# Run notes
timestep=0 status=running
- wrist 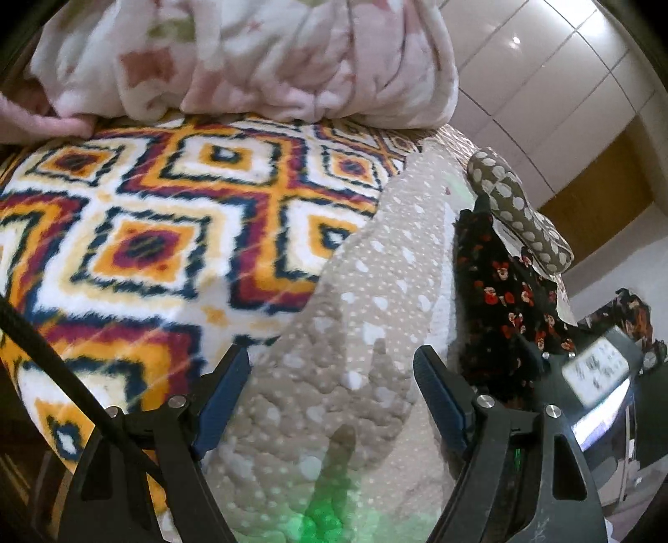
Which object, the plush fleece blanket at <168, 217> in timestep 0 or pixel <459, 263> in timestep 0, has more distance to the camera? Pixel <459, 263> in timestep 0
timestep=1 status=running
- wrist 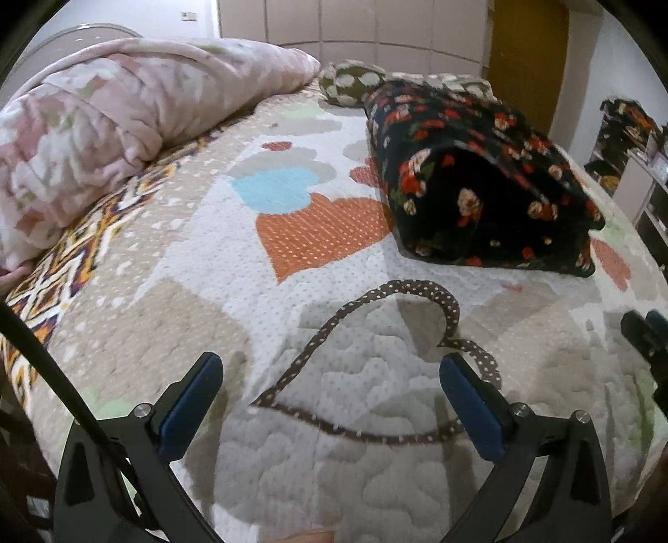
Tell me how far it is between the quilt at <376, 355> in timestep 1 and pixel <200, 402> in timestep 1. 9.0 cm
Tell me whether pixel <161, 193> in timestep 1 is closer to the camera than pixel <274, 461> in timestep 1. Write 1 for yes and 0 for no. 0
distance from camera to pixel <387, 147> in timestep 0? 38.5 cm
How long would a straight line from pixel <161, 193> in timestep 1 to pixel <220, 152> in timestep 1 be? 11.4 cm
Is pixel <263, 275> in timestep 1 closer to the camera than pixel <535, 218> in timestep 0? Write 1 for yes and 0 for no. 1
